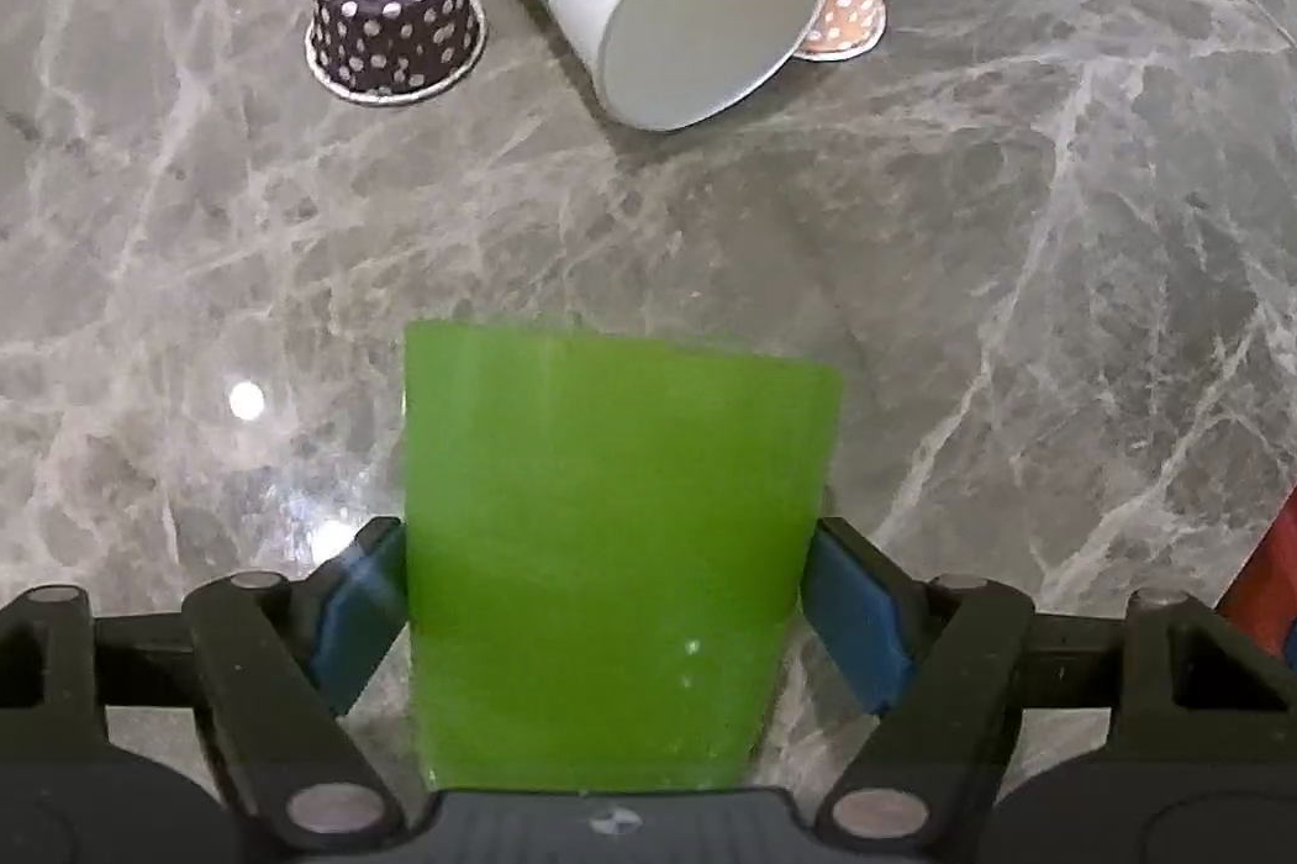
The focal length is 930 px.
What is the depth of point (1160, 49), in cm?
27.3
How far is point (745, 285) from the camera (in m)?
0.222
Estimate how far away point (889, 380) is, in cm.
21.5
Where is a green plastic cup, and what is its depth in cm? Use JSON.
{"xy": [609, 500], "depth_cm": 12.5}
